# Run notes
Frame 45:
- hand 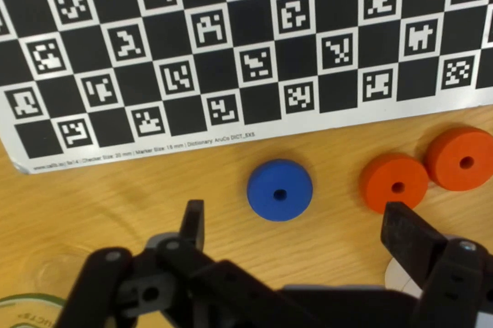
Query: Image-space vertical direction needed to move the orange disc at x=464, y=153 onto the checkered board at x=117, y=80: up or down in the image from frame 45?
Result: up
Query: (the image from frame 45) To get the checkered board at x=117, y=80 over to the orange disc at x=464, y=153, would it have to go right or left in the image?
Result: right
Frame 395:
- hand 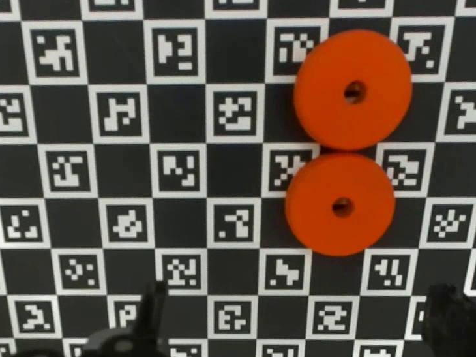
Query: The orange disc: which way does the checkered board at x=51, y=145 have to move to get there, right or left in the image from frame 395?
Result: right
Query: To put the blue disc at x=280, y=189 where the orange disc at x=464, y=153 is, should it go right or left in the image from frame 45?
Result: right
